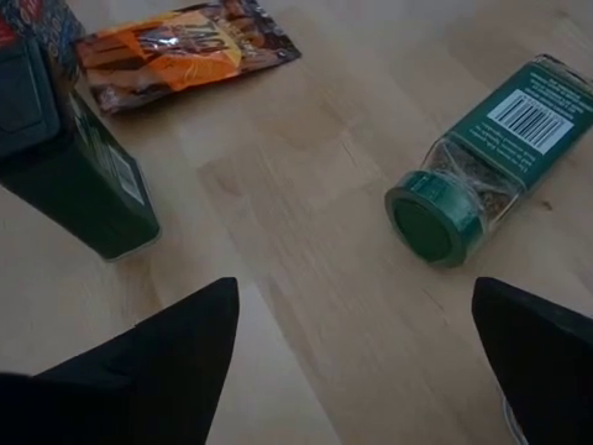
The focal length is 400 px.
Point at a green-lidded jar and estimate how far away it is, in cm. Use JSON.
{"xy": [500, 153], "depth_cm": 16.8}
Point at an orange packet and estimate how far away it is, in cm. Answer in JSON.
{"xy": [185, 51], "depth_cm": 24.2}
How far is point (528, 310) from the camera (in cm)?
8.2
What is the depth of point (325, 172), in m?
0.219
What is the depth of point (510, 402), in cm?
8.9
